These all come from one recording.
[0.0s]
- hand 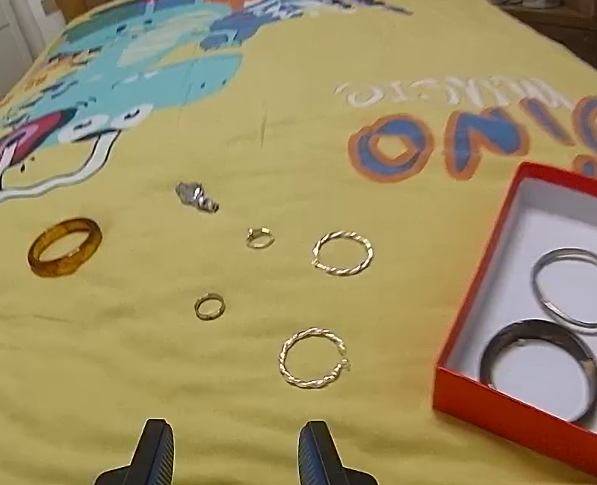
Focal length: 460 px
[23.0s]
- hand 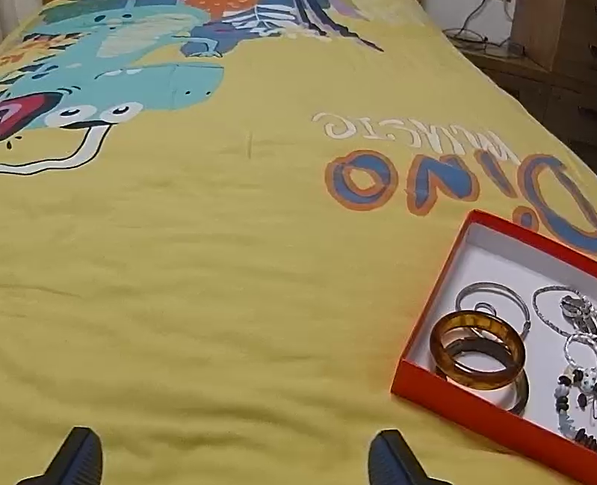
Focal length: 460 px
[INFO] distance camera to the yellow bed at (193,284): 14 in
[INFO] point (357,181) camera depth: 20 in
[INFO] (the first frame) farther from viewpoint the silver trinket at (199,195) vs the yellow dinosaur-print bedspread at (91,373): the silver trinket
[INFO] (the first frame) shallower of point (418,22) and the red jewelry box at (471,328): the red jewelry box at (471,328)
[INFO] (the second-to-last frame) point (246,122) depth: 20 in
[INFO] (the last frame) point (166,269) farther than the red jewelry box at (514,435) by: 5 in
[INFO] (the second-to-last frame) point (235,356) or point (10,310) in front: point (235,356)
